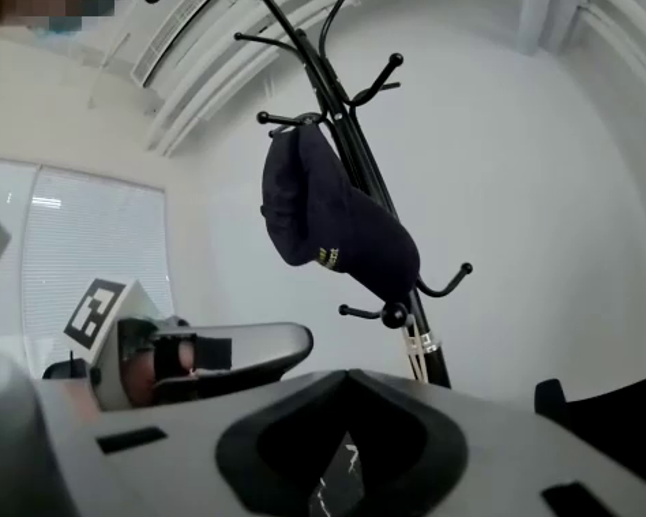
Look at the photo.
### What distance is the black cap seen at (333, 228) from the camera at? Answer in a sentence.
The distance from the camera to the black cap seen at (333, 228) is 21.2 cm.

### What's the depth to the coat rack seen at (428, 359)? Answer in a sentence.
In this image, the depth of the coat rack seen at (428, 359) is roughly 23.4 cm.

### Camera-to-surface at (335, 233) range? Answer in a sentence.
The surface at (335, 233) is at a depth of 21.3 cm.

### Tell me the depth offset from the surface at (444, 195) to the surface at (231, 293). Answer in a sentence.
Along the depth axis, the surface at (231, 293) lies beyond the surface at (444, 195) by 64.8 cm.

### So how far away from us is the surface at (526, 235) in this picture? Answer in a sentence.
The distance from the camera to the surface at (526, 235) comes out to 59.0 cm.

